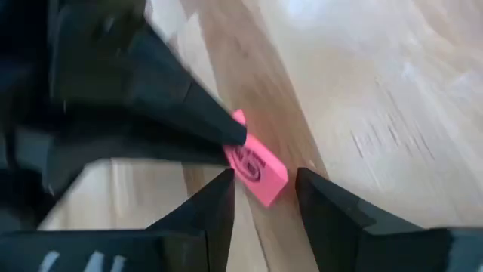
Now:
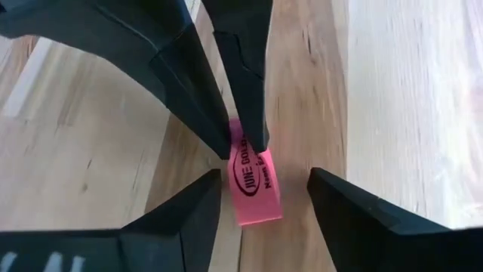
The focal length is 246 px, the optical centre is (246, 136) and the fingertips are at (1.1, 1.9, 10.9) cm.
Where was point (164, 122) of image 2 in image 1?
[181, 171]
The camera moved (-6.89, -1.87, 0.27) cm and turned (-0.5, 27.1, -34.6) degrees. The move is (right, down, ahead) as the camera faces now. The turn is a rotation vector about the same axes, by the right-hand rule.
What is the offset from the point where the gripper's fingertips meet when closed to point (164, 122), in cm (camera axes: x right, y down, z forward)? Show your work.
In image 1: (181, 171)
Lens distortion: small
Corrected for the turn = (181, 171) rotated by (0.5, -27.1, 34.6) degrees = (22, 81)
Disparity in x = 22 - 164 = -142 px
Pixels from centre = 22 - 246 = -224 px
Depth = (focal length × move right - pixels from centre × move ahead) / disparity = (246 × (-6.89) - (-224) × 0.27) / (-142) = (-1694.94 - (-60.48)) / (-142) = -1634.46 / (-142) = 11.5 cm
Right of the camera = (x - centre x) × depth / focal length = (164 - 246) × 11.5 / 246 = -3.8 cm
Down from the camera = (y - centre y) × depth / focal length = (122 - 136) × 11.5 / 246 = -0.7 cm
Offset = (right, down, depth) - fingertips = (-3.8, -0.7, 11.5) - (1.1, 1.9, 10.9) = (-4.9, -2.6, 0.6) cm
Between the fingers? no
